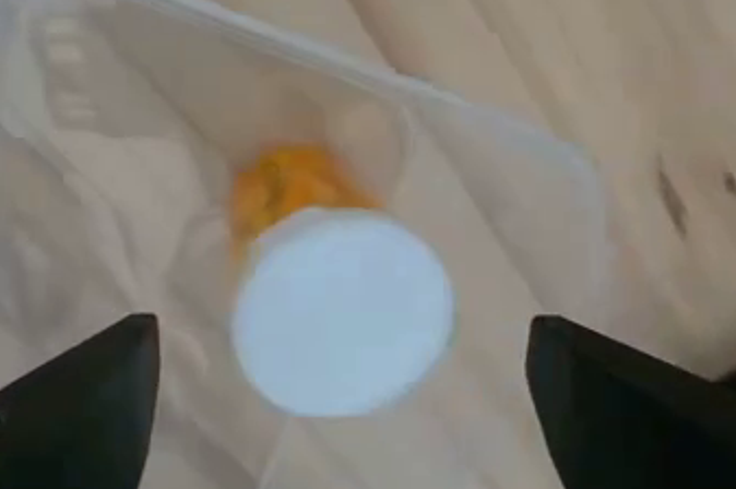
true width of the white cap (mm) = 49
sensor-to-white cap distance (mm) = 154
